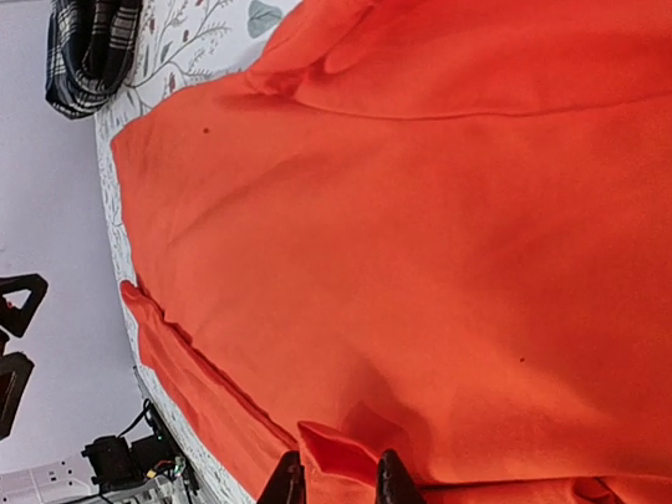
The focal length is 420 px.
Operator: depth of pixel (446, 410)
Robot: roughly 0.124 metres
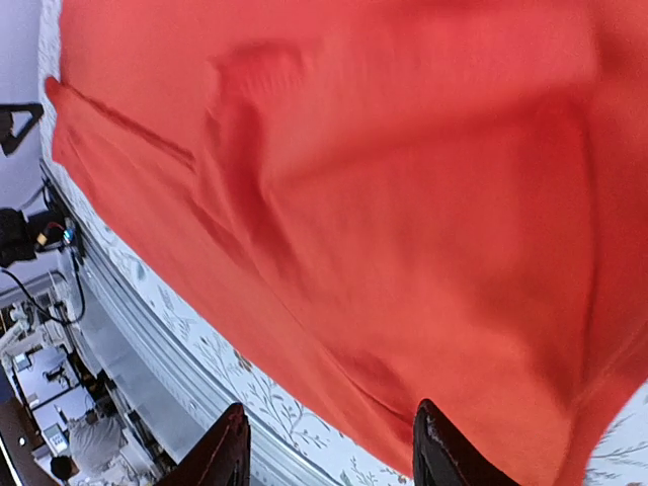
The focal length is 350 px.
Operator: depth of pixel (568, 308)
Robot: roughly 0.093 metres
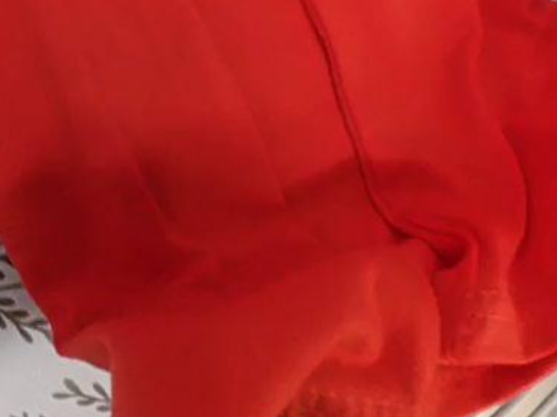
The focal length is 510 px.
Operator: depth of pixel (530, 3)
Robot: roughly 0.173 metres
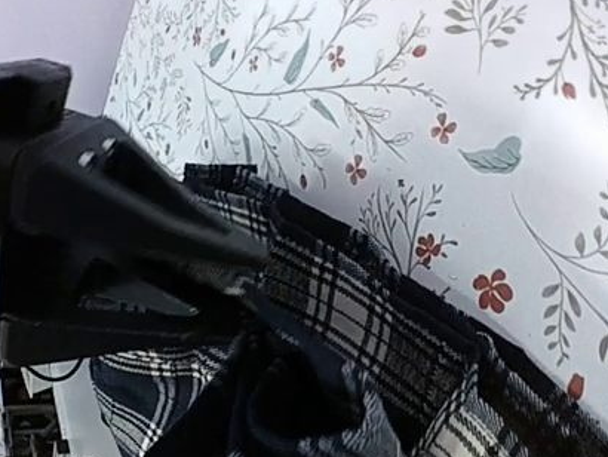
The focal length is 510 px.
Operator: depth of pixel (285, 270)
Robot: roughly 0.236 metres
